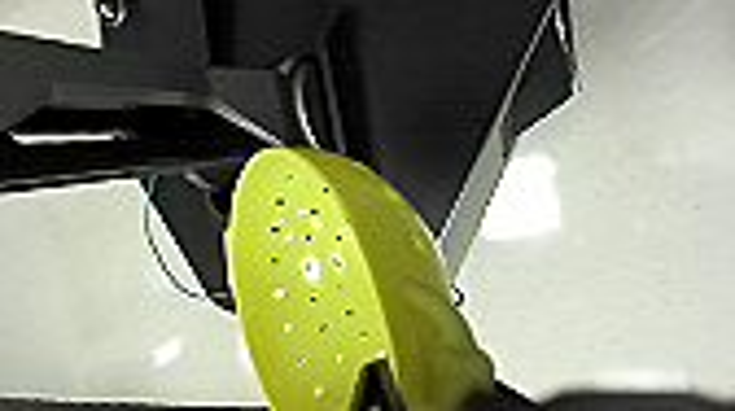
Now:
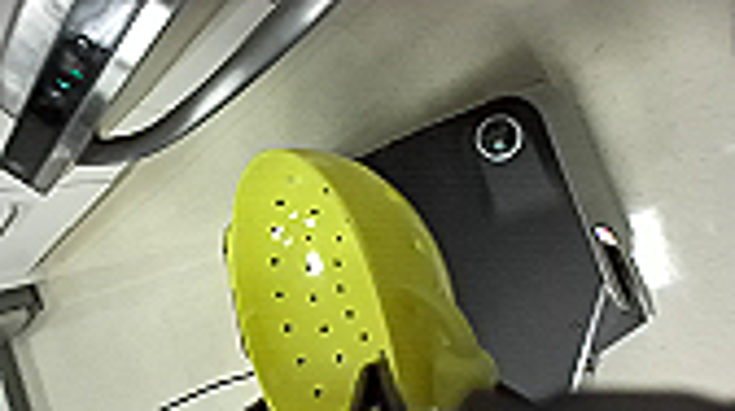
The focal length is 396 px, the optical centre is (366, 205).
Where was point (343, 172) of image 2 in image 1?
moved
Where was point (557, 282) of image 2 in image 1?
[501, 9]
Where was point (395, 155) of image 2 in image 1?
out of view
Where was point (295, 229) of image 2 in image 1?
moved
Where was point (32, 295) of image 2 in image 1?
out of view
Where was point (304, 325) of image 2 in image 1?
moved
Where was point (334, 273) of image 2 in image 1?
moved
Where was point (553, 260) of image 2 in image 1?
out of view
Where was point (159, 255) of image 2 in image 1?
hidden
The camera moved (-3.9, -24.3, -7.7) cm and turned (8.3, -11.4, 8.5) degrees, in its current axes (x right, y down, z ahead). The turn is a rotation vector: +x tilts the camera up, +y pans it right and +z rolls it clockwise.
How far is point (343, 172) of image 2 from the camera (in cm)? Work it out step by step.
Same point in image 1: it moved, so can't triangulate
Depth by eye ≈ 17.3 cm
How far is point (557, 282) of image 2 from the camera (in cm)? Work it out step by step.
Same point in image 1: (501, 9)
Lens distortion: small
With the camera's turn undone = (501, 9) rotated by (-8.3, 11.4, -8.5) degrees = (556, 40)
Shift in y = 40 − 282 = -242 px
Pixels from centre = 40 − 205 = -165 px
Depth = (focal length × move down − pixels from centre × move ahead) / shift = (396 × (-24.3) − (-165) × (-7.7)) / (-242) = (-9622.8 − 1270.5) / (-242) = -10893.3 / (-242) = 45.0 cm
